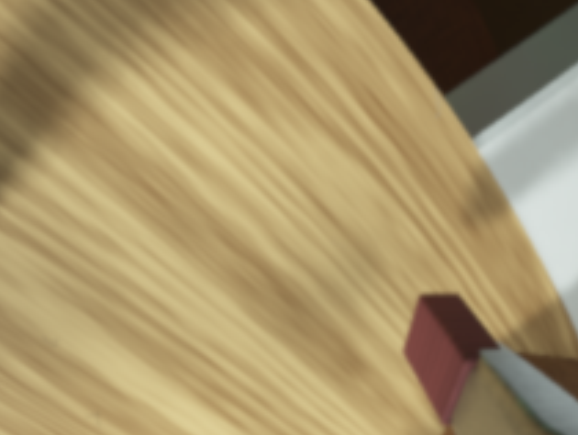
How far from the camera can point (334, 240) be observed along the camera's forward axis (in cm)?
12.7

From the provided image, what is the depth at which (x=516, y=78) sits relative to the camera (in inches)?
5.44

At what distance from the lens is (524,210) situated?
0.138 metres

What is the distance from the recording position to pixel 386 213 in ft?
0.420

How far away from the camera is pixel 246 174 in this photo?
0.381 feet

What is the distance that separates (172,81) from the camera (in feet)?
0.343

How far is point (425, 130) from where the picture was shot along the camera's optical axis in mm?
122

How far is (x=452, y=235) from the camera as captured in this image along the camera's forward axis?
0.443ft

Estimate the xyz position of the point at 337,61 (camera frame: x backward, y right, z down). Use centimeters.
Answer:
(-11.1, 1.0, -3.1)

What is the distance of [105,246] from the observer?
0.115 meters
